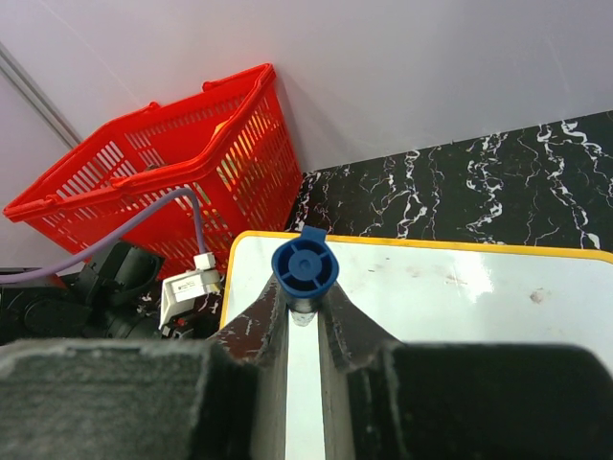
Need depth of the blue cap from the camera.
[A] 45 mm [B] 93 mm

B

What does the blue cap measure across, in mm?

15 mm.

